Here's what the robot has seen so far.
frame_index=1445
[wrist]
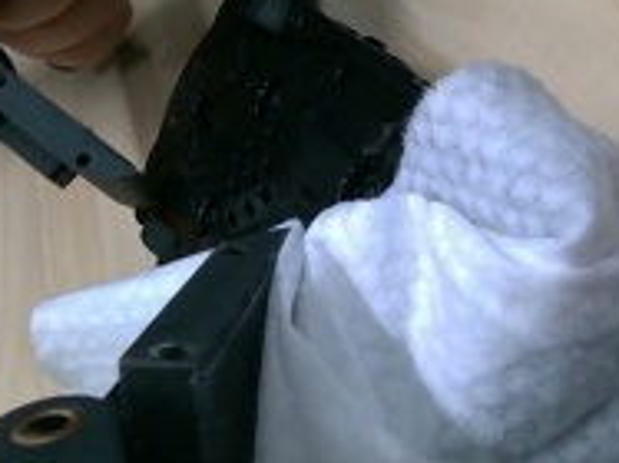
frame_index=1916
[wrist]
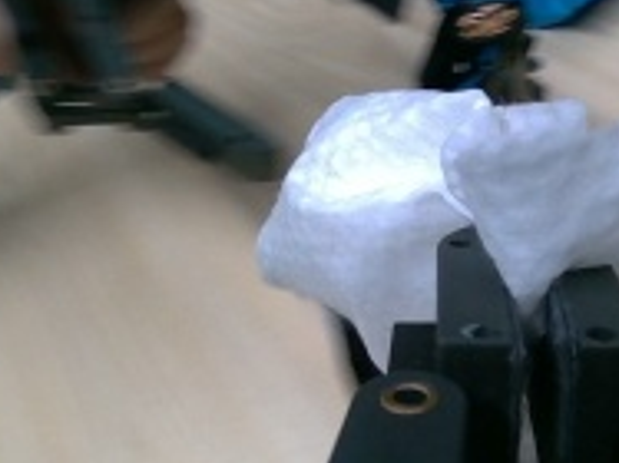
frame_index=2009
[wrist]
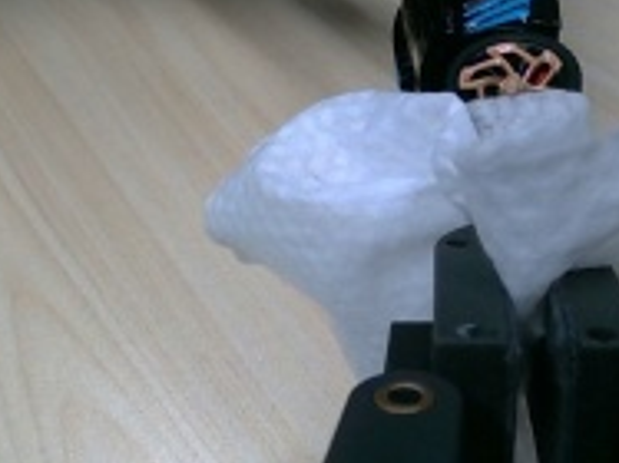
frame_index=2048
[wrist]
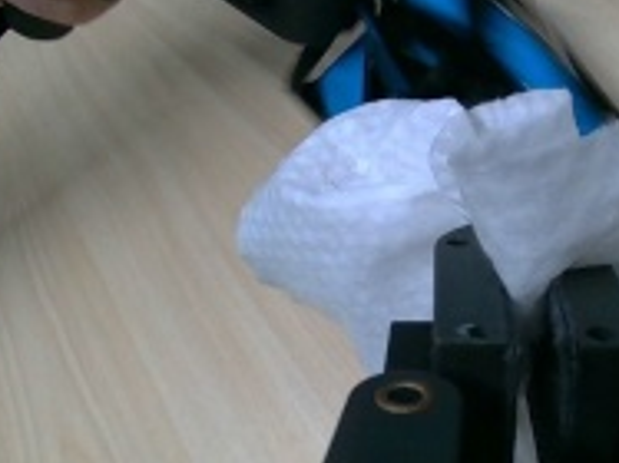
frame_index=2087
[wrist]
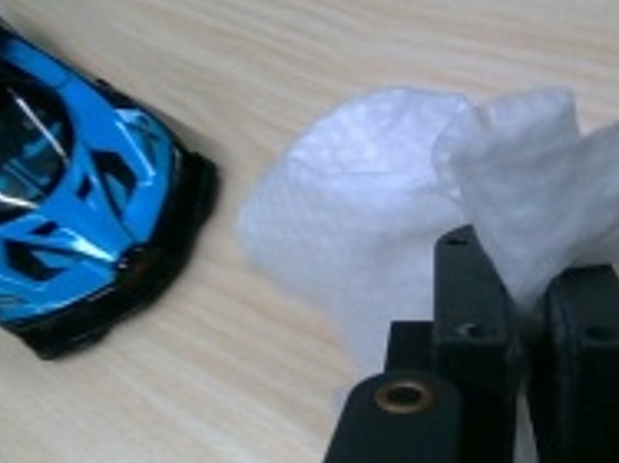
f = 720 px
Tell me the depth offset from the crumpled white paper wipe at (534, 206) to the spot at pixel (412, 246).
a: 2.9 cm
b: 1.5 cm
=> a: 2.9 cm
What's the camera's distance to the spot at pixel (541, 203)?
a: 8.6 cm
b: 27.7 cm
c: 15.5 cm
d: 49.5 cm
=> a: 8.6 cm
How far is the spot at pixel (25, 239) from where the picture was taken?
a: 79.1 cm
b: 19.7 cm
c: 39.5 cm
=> b: 19.7 cm
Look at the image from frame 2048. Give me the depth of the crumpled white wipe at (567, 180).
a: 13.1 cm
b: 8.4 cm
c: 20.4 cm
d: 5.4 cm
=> b: 8.4 cm
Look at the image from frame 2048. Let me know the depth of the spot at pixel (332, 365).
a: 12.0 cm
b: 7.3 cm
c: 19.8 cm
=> c: 19.8 cm
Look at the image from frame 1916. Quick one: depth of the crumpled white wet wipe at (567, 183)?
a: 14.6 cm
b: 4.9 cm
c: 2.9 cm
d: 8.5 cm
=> d: 8.5 cm
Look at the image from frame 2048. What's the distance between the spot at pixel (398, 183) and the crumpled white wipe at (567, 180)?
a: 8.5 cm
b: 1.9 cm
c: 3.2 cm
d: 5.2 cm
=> c: 3.2 cm
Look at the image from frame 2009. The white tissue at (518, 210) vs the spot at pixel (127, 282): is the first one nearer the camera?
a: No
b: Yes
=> b: Yes
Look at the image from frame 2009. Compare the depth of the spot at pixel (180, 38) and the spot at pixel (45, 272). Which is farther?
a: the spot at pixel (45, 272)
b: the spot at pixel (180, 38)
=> b: the spot at pixel (180, 38)
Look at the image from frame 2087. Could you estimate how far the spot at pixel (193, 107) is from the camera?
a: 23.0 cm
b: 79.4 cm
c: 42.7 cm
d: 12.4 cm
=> a: 23.0 cm
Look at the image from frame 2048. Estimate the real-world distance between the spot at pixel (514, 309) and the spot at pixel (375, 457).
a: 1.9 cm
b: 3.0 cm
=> b: 3.0 cm
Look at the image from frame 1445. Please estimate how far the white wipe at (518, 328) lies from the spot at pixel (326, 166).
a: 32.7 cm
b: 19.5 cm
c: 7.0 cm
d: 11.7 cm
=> c: 7.0 cm
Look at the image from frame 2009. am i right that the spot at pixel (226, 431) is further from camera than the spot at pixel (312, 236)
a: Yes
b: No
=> a: Yes
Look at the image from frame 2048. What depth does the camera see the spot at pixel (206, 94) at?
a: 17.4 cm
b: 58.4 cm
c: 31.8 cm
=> c: 31.8 cm
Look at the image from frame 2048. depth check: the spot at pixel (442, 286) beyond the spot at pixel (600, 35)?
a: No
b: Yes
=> a: No
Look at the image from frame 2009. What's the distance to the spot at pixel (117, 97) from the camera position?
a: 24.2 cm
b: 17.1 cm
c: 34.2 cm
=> a: 24.2 cm
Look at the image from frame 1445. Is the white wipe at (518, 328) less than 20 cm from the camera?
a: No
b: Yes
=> b: Yes
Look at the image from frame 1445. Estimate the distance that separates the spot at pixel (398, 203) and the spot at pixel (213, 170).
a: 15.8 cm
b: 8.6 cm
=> b: 8.6 cm
